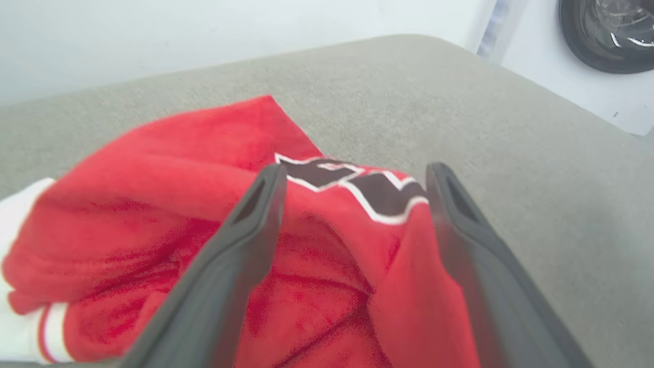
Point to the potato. Not in this picture.
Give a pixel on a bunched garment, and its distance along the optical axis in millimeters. x=147, y=174, 148 millimeters
